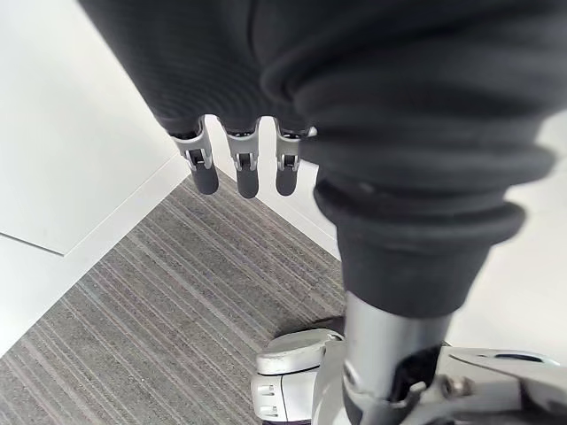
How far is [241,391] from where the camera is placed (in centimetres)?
54.9

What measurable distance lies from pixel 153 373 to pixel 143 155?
17.36 inches

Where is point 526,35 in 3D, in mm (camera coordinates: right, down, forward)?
(33, -26, 38)

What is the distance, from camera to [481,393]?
10.5 cm

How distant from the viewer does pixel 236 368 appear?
0.562m

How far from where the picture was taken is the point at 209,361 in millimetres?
563

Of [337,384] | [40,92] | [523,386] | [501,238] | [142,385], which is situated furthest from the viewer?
[142,385]

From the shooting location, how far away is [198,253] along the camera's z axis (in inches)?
25.03

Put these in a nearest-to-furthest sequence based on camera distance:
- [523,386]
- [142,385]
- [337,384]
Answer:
[523,386], [337,384], [142,385]

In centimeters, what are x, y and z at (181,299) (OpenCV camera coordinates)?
(-24.7, 17.7, 59.9)

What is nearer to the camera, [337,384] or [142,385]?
[337,384]

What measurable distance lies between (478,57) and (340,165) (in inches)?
1.11

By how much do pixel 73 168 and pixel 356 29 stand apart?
52.1 centimetres

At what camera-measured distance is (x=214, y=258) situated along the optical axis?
63.4cm

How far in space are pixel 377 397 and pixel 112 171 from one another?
55.1 centimetres

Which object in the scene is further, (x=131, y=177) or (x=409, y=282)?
(x=131, y=177)

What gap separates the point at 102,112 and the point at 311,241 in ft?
1.547

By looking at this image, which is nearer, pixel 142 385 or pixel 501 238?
pixel 501 238

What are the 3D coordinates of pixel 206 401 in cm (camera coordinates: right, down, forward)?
(-17.1, 36.4, 54.0)

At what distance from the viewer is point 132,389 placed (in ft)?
1.752

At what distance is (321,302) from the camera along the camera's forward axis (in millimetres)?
616

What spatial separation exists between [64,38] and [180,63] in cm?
36.9

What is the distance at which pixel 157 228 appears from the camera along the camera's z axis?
2.131 ft
